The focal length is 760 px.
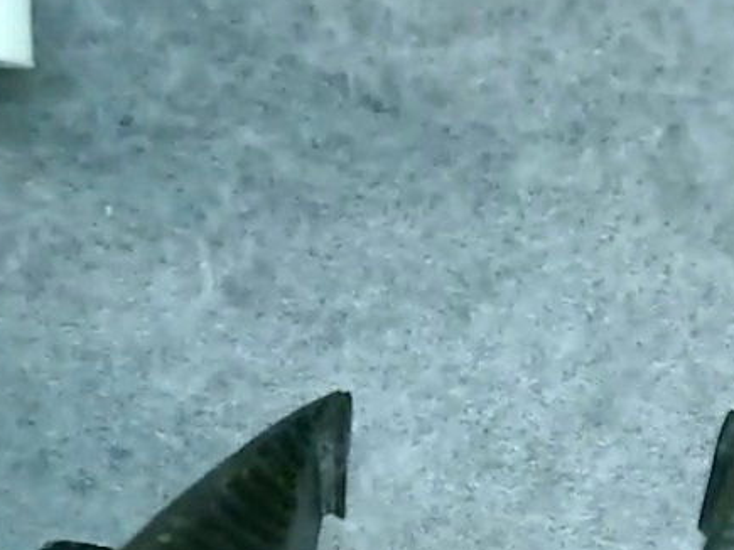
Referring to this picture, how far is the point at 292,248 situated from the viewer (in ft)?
0.552

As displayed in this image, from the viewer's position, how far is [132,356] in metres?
0.174

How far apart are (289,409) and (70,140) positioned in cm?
7.4

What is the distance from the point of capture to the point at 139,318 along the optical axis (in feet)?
0.565

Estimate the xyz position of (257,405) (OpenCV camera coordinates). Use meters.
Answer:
(-0.025, 0.030, 0.177)

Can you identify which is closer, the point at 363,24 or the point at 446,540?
the point at 363,24

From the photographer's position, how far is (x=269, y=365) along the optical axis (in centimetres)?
17.5

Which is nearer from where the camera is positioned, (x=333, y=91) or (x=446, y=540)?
(x=333, y=91)

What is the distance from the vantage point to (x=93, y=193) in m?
0.165

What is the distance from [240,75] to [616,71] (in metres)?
0.078

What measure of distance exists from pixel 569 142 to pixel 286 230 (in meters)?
0.064

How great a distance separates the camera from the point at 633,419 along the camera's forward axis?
0.587ft

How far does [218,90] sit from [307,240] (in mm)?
36

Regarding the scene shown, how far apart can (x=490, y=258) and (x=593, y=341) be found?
32 millimetres

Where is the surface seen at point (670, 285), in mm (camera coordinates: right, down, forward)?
(70, 3, 170)

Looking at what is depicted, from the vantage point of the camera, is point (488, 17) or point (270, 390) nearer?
point (488, 17)

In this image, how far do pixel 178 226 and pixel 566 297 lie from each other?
8.7 cm

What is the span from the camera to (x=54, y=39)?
0.157 m

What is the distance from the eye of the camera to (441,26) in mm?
156

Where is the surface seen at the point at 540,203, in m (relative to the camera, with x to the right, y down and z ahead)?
(0.038, -0.016, 0.165)

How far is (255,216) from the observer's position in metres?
0.166
